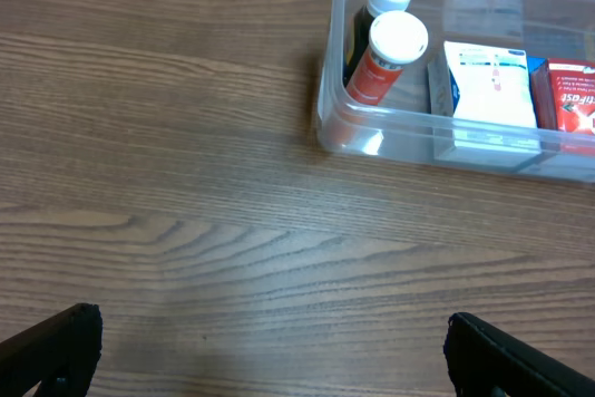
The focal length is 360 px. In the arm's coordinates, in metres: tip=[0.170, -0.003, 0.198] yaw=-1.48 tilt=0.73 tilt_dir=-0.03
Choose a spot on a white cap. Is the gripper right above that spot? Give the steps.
White cap: at (398, 30)
Going straight down, the gripper lands at: (241, 305)
Error right in the image ≈ 0.079 m
Error up in the image ≈ 0.155 m
Image right, in the arm's axes = (cos(yaw), sin(yaw)) = (cos(-1.48), sin(-1.48)) = (0.091, -0.996)
Image up, in the arm's axes = (-sin(yaw), cos(yaw)) = (0.996, 0.091)
Move = error right × image right + error up × image up = 0.079 × (0.091, -0.996) + 0.155 × (0.996, 0.091) = (0.162, -0.065) m
Target = tip + move = (0.170, -0.003) + (0.162, -0.065) = (0.332, -0.068) m
Distance to move = √(0.162² + (-0.065)²) = 0.175 m
Lined up (within 0.02 m)? 0.175 ≥ 0.02, so no
